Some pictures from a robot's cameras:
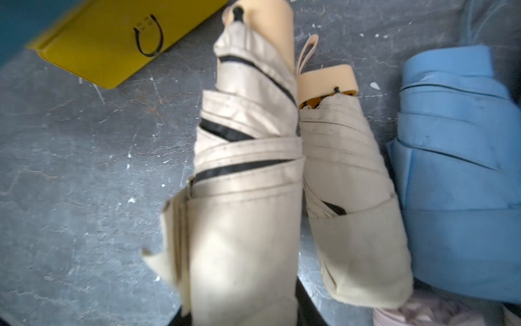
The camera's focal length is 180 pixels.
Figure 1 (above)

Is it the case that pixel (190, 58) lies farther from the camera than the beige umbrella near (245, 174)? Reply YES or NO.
YES

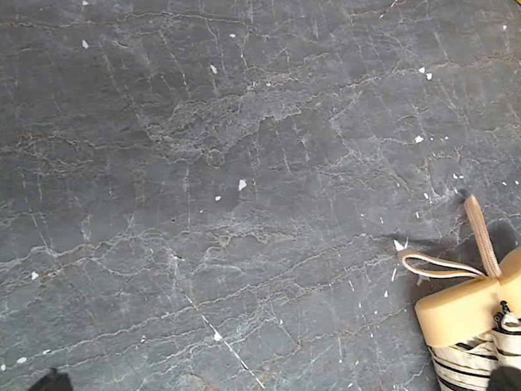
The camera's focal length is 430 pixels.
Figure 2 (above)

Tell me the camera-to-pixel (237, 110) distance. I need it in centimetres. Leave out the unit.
25.9

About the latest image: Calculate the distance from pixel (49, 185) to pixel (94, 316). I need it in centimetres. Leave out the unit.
6.5

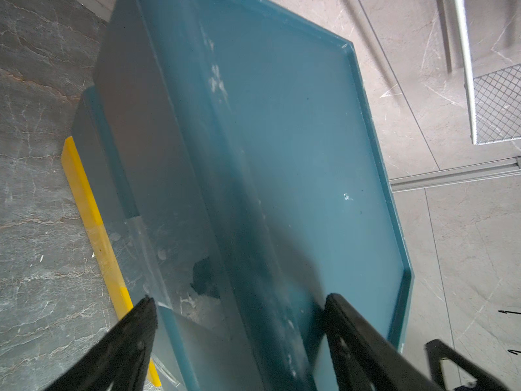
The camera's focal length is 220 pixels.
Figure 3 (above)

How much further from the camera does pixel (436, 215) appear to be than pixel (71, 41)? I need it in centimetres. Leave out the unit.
51.1

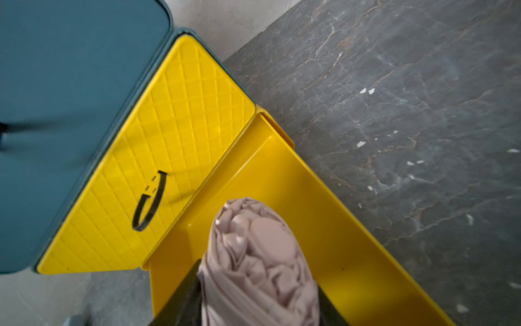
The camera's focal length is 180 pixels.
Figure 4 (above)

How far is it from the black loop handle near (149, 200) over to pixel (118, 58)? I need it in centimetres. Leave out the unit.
9.2

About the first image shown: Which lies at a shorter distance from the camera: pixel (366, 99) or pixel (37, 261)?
pixel (366, 99)

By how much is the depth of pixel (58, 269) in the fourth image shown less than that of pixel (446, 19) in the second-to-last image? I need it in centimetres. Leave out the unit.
15.7

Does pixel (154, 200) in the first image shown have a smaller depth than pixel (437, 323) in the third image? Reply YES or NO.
YES

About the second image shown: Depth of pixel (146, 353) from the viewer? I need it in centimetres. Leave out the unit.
22.1

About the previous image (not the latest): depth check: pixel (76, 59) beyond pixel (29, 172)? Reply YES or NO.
YES

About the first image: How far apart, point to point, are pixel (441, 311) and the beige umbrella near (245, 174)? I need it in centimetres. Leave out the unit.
17.7

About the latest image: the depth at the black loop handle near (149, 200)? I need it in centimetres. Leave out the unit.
14.2

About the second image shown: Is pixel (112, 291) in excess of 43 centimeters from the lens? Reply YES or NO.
NO

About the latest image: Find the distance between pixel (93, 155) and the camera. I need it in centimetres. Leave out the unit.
10.7

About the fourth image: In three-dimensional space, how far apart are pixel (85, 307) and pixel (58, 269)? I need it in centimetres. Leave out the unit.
40.4

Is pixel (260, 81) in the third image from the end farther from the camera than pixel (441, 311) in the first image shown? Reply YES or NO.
YES

